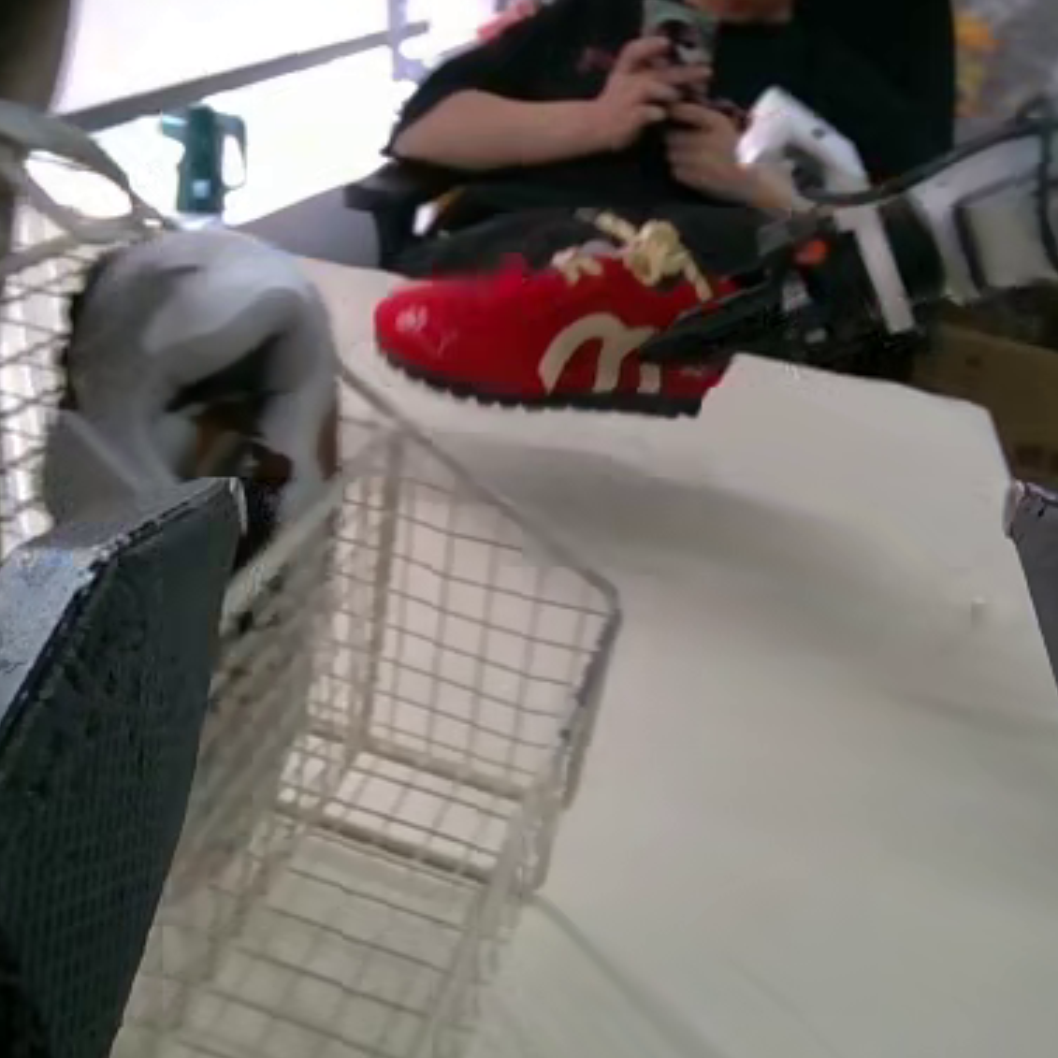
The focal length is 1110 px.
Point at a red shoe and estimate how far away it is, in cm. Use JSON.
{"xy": [526, 335], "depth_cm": 49.2}
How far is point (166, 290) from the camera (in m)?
0.22
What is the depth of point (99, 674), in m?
0.07
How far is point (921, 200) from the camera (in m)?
0.46
